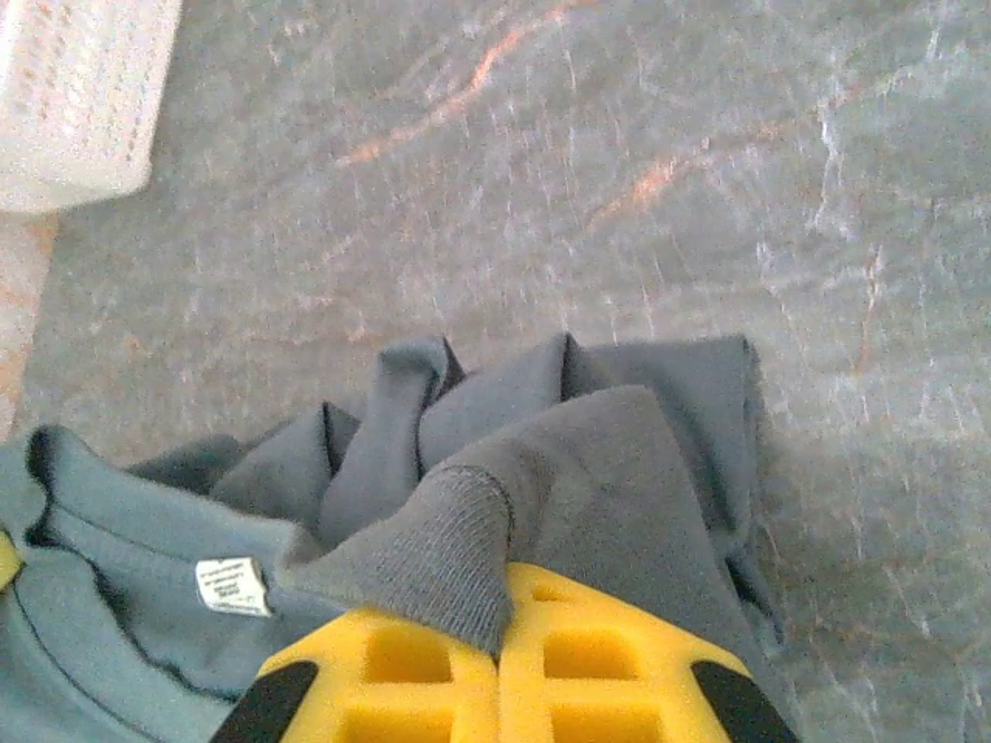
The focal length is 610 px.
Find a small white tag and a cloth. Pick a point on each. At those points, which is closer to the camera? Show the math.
Small white tag: at (233, 588), depth ≈ 16.5 cm
Cloth: at (600, 465), depth ≈ 12.0 cm
Depths: 12.0 < 16.5
Closer to the camera: cloth
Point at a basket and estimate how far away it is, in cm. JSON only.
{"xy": [84, 62], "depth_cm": 39.1}
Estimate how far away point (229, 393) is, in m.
0.355
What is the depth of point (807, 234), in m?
0.200
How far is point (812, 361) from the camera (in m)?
0.193
